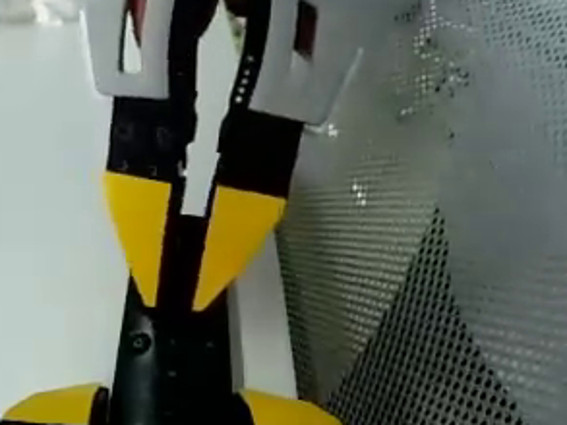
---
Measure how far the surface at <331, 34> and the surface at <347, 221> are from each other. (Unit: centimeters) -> about 12.4 cm
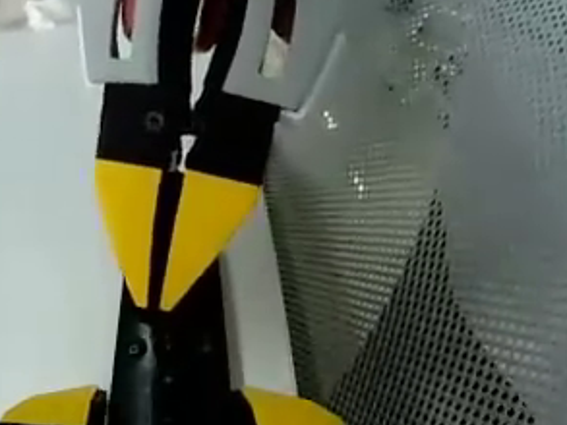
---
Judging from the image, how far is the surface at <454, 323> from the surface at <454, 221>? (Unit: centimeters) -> about 4.2 cm
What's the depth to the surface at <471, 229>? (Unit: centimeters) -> about 15.8 cm
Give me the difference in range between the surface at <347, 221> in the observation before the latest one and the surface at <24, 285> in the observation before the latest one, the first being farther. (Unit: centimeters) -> about 6.4 cm
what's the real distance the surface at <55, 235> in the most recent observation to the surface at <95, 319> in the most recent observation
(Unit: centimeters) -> about 5.7 cm
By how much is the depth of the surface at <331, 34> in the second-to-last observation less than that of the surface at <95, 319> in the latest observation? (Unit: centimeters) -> 4.6 cm
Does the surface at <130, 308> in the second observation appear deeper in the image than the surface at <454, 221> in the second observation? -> no
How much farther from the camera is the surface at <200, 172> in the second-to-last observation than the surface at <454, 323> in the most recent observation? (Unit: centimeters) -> 8.0 cm
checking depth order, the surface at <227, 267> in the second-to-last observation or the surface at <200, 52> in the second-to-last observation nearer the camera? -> the surface at <227, 267> in the second-to-last observation
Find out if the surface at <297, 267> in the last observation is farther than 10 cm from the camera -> yes
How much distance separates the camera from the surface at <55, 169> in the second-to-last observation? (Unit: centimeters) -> about 21.1 cm
